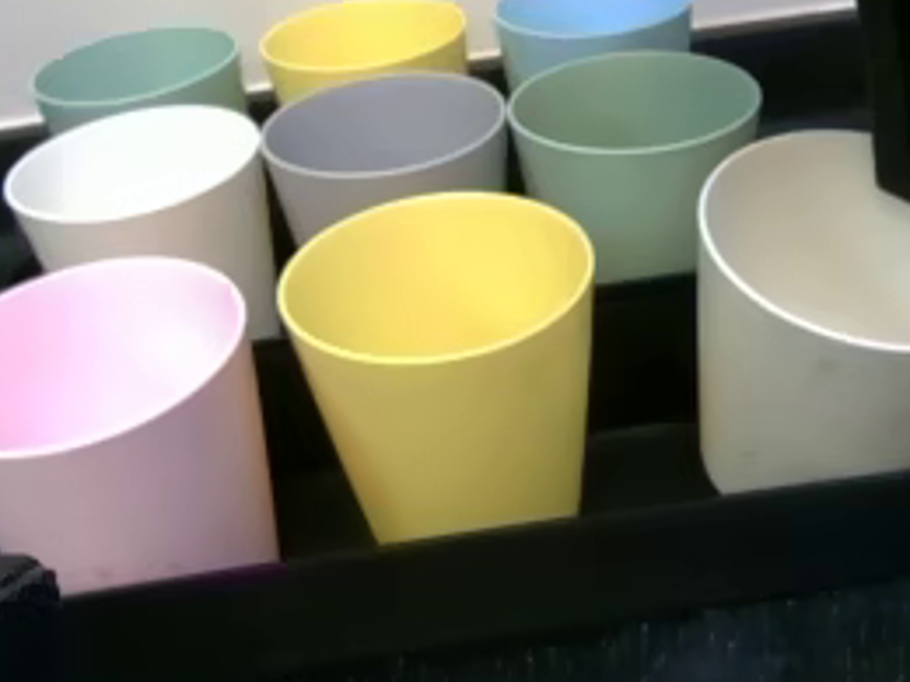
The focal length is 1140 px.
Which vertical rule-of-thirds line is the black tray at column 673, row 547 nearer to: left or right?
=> right
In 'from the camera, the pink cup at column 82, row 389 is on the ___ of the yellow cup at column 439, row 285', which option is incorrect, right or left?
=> right
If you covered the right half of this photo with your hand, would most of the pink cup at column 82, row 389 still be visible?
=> yes
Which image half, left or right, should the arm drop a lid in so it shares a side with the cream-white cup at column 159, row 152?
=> left
